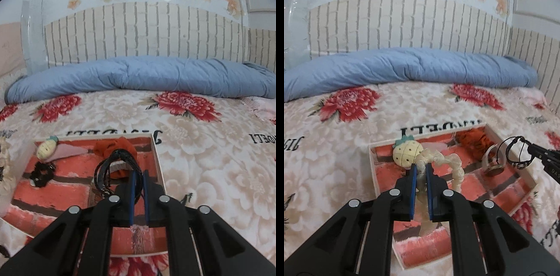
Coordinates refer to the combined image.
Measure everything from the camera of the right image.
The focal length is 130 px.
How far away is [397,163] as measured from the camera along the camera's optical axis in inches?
9.59

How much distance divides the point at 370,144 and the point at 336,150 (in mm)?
105

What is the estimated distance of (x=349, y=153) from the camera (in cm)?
26.6

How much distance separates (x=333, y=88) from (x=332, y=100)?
0.088 meters

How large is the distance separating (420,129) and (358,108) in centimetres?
23.1

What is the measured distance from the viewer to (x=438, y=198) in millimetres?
74

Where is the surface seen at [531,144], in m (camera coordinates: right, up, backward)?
(0.220, -0.016, -0.195)

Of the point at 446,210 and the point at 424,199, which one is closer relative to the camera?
the point at 446,210

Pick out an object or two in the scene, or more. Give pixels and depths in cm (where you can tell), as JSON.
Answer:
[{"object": "orange scrunchie", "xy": [474, 138], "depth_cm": 28.4}, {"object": "black braided cord bracelet", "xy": [515, 156]}, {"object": "white ring-shaped band", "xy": [490, 158]}, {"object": "cream translucent scrunchie", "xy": [448, 161], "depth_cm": 14.5}, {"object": "pineapple hair clip", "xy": [407, 152], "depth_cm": 24.1}, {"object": "white-rimmed tray", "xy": [372, 168], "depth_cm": 21.5}]

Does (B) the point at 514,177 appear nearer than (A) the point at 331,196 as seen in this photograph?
No

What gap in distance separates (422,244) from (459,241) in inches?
6.74

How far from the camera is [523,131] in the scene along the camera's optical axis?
0.410 m

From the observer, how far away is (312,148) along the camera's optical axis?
0.258 m

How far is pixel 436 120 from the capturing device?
0.390 meters

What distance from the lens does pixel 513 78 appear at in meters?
0.672

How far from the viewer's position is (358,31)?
62.1 cm

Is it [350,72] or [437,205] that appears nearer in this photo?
[437,205]

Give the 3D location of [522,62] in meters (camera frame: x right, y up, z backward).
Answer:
(0.871, 0.639, -0.734)
